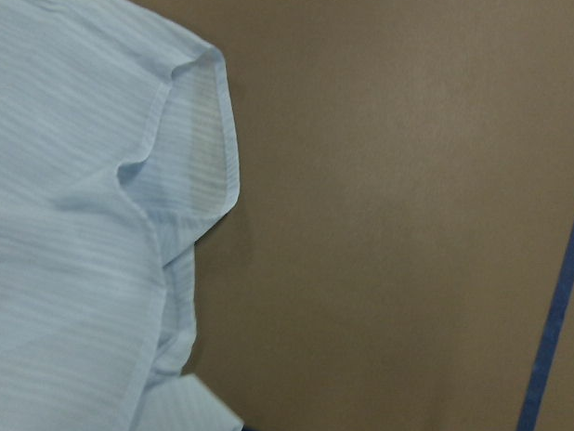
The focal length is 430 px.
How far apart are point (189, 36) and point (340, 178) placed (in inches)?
5.00

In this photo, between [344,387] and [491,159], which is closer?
[344,387]

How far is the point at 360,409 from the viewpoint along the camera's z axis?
231 mm

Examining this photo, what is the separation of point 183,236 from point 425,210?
5.66 inches

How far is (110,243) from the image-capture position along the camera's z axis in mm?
241

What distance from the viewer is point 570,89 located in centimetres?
28.3

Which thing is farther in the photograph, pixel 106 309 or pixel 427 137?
pixel 427 137

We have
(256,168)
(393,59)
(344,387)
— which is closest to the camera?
(344,387)

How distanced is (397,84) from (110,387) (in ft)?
0.80

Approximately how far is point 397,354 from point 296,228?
0.09m

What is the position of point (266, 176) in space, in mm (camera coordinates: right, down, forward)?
(-12, -23, 255)

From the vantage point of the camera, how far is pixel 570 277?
10.09 inches

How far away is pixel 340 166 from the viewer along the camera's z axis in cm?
26.0

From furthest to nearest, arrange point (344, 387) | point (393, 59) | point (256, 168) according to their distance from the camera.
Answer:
point (393, 59), point (256, 168), point (344, 387)

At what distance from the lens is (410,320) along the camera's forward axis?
242mm

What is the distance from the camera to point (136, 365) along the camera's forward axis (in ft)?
0.75

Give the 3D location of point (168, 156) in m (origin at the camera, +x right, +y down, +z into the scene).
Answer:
(-0.070, -0.035, 0.253)

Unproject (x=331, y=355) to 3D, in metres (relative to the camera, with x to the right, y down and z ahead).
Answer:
(0.024, 0.077, 0.236)

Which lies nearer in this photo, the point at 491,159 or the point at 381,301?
the point at 381,301

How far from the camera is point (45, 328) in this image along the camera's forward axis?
0.23m

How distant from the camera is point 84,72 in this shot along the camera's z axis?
0.26 m

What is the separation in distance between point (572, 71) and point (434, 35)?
0.10m

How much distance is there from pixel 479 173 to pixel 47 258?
25.8 cm
